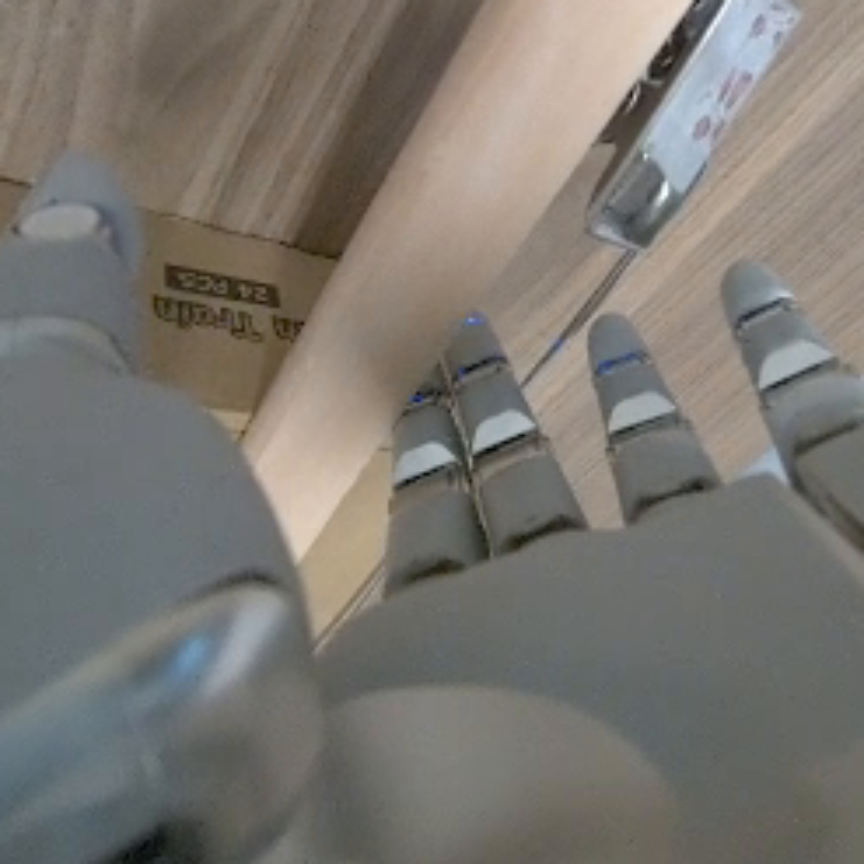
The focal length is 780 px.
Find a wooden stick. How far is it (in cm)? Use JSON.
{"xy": [585, 1], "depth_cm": 12.4}
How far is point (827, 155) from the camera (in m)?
0.284
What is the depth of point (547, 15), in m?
0.124
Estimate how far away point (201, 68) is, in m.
0.197
